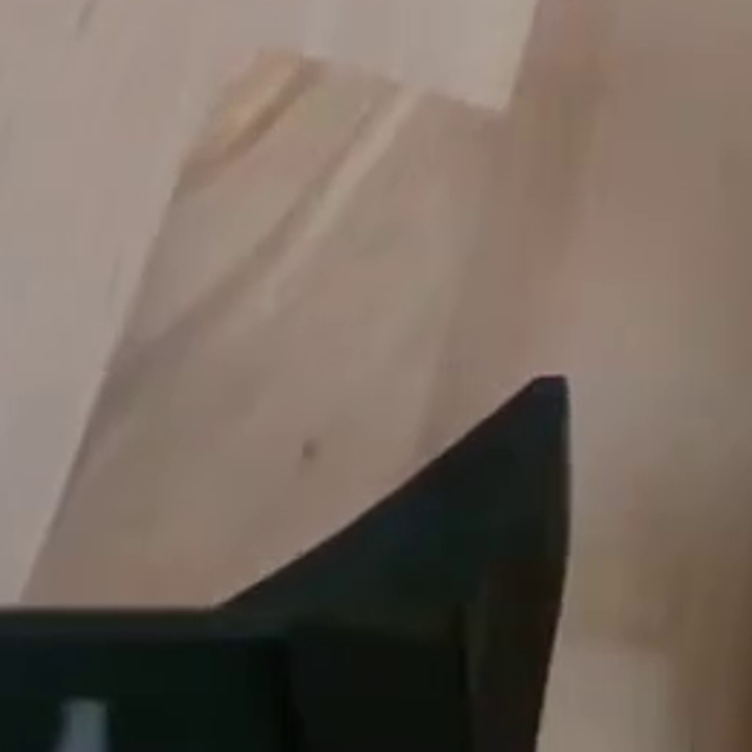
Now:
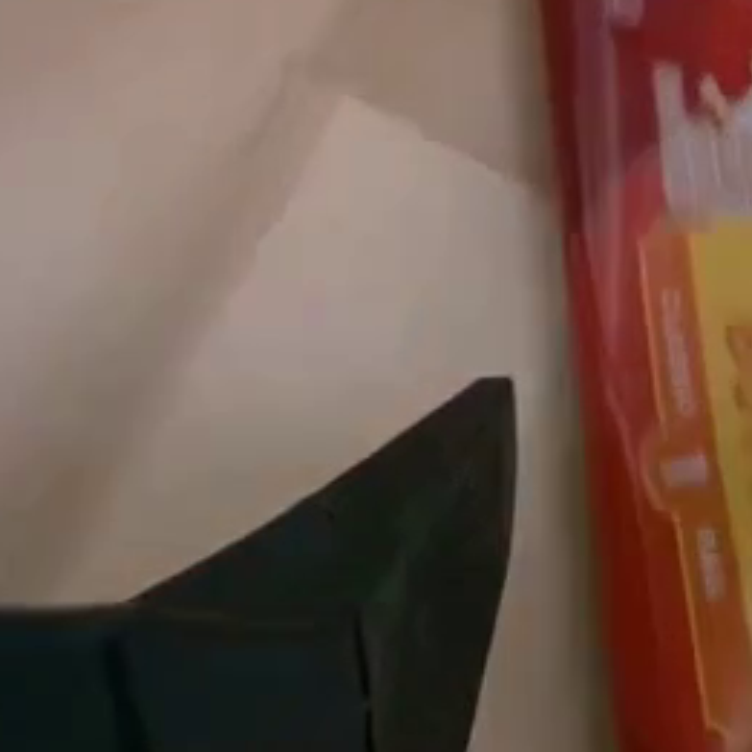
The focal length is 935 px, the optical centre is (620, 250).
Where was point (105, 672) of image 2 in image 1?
on the gripper
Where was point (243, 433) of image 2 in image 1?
out of view
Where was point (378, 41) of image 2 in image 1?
hidden
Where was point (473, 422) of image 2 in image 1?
on the gripper
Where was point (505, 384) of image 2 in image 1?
on the gripper
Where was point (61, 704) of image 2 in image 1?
on the gripper
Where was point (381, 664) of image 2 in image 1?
on the gripper
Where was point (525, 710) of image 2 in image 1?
out of view
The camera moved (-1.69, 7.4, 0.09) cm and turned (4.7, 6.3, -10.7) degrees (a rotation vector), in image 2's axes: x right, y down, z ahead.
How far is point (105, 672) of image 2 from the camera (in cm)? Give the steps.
Same point in image 1: it moves with the camera, so can't triangulate
Depth ≈ 3.4 cm
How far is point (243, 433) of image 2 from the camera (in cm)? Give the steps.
Same point in image 1: out of view, so can't triangulate
Depth ≈ 10.8 cm
